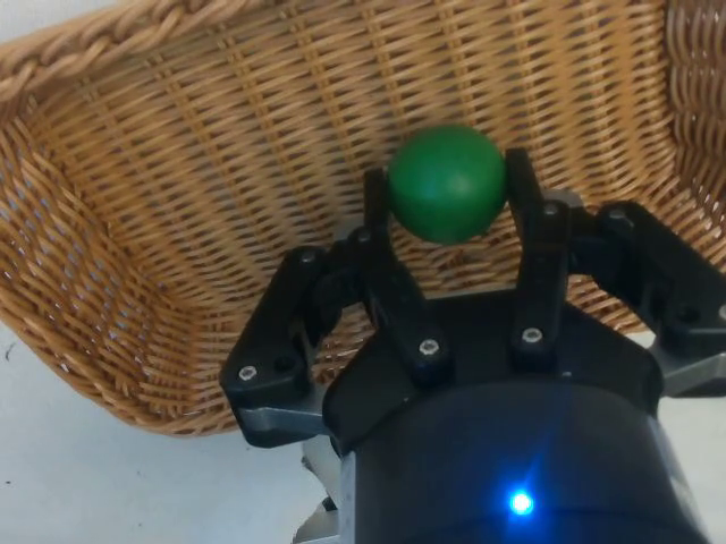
**Question:** the depth at the spot at pixel (300, 192)? Roughly is fine. Don't use digits.
**Answer:** Eleven inches

**Question:** Tell me how far into the scene the spot at pixel (364, 61) sits, measured from the camera. Roughly is fine. Don't use digits.
**Answer:** Ten inches

**Question:** Of the spot at pixel (411, 111) and the spot at pixel (665, 411), which sits deeper in the scene?
**Answer:** The spot at pixel (665, 411)

**Question:** Answer this for the image: the spot at pixel (192, 136) closer to the camera than the spot at pixel (112, 445)?
**Answer:** Yes

**Question:** What's the depth of the spot at pixel (245, 450) in this frame? Roughly is fine. Don't use digits.
**Answer:** Seventeen inches

**Question:** What is the Euclidean distance between the spot at pixel (245, 450) and the spot at pixel (300, 192)? Roughly is fine. Don't use digits.
**Answer:** Eight inches

**Question:** Based on this photo, what's the distance between the spot at pixel (112, 445) and the spot at pixel (192, 136)? Roughly is fine. Don't use digits.
**Answer:** Nine inches

**Question:** I need the actual distance from the spot at pixel (665, 411) to the spot at pixel (411, 111), not the on-screen one. Roughly is fine. Don't use digits.
**Answer:** Eleven inches

